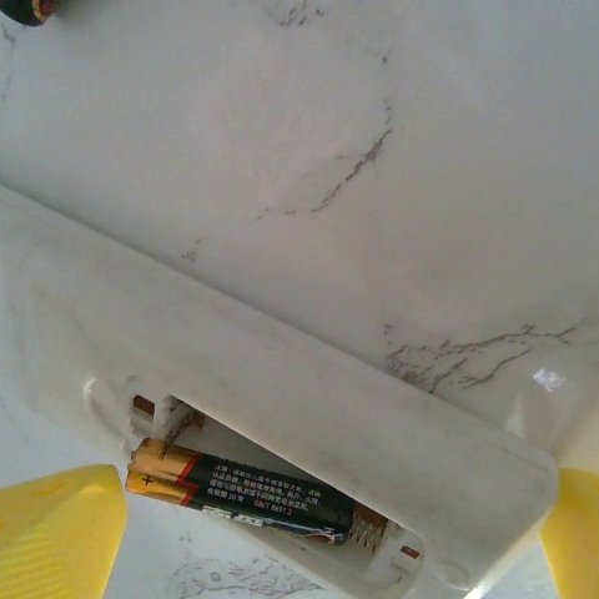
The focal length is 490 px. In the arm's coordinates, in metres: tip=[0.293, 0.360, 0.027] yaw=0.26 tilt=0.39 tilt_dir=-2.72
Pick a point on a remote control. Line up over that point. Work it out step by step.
Remote control: pixel (305, 374)
Spot straight below the gripper: (331, 493)
Offset right in the image ≈ -0.005 m
Offset up in the image ≈ 0.025 m
Image right, in the arm's axes = (cos(yaw), sin(yaw)) = (cos(0.26), sin(0.26)) = (0.966, 0.257)
Image up, in the arm's axes = (-sin(yaw), cos(yaw)) = (-0.257, 0.966)
Move = offset right · image right + offset up · image up = -0.005 · (0.966, 0.257) + 0.025 · (-0.257, 0.966) = (-0.011, 0.023) m
Target = tip + move = (0.293, 0.360) + (-0.011, 0.023) = (0.282, 0.383) m
Length of the move = √((-0.011)² + 0.023²) = 0.025 m
Lined up before the move (within 0.02 m)? 0.025 ≥ 0.02, so no
